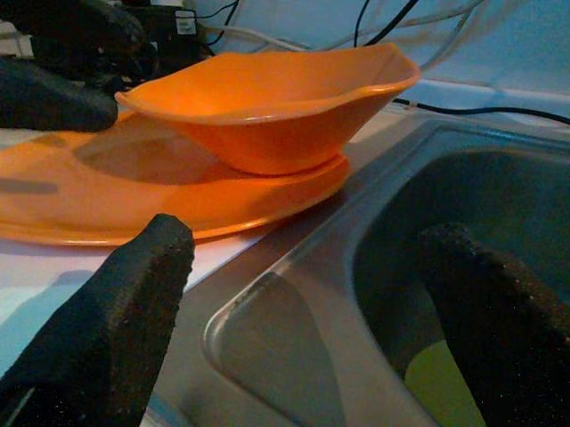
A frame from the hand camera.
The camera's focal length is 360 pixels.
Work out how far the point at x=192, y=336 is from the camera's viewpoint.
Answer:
13.3 centimeters.
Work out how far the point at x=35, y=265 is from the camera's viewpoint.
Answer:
17.7 centimeters.
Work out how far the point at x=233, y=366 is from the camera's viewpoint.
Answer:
12.1 centimeters.
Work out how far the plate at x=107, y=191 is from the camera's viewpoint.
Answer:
23.7 centimeters.
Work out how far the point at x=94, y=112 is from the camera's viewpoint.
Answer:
16.0 centimeters.
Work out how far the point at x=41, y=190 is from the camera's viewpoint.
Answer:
22.8 centimeters.
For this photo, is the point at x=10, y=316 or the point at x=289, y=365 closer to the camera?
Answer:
The point at x=289, y=365.
